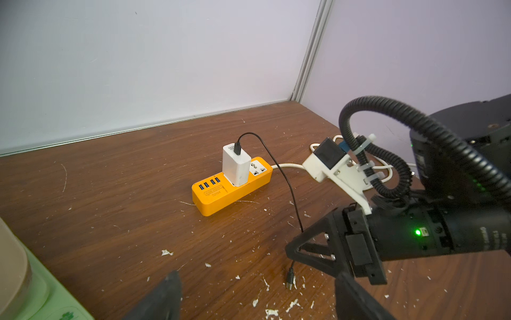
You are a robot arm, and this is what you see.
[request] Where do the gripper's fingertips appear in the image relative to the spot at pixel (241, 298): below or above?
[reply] above
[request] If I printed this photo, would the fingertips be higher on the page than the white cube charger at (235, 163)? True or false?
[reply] false
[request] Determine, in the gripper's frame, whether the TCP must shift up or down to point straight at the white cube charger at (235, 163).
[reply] down
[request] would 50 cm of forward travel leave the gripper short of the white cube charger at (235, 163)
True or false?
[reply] false
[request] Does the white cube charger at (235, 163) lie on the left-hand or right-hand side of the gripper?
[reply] left
